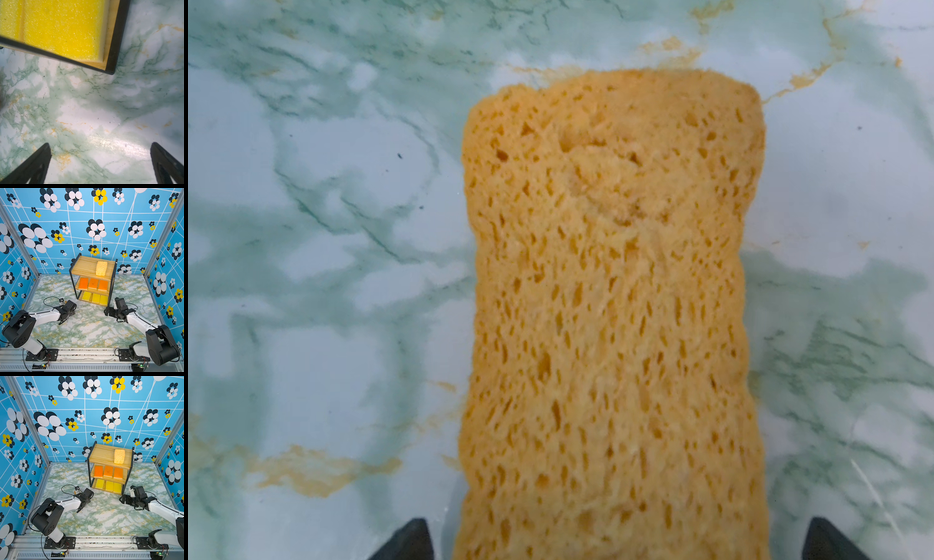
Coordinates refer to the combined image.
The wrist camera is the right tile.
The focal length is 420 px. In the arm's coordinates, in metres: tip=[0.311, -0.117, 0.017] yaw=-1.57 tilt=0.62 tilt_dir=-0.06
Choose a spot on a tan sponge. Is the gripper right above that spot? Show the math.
Tan sponge: pixel (612, 368)
Spot straight below the gripper: (612, 543)
Gap right in the image ~ -0.001 m
Gap up in the image ~ 0.036 m
Image right, in the arm's axes = (cos(yaw), sin(yaw)) = (cos(-1.57), sin(-1.57)) = (0.001, -1.000)
Image up, in the arm's axes = (-sin(yaw), cos(yaw)) = (1.000, 0.001)
Move = gap right * image right + gap up * image up = -0.001 * (0.001, -1.000) + 0.036 * (1.000, 0.001) = (0.036, 0.001) m
New position = tip + move = (0.311, -0.117) + (0.036, 0.001) = (0.347, -0.116) m
Length of the move = sqrt(0.036**2 + 0.001**2) = 0.036 m
Lined up (within 0.02 m)? 0.036 >= 0.02, so no
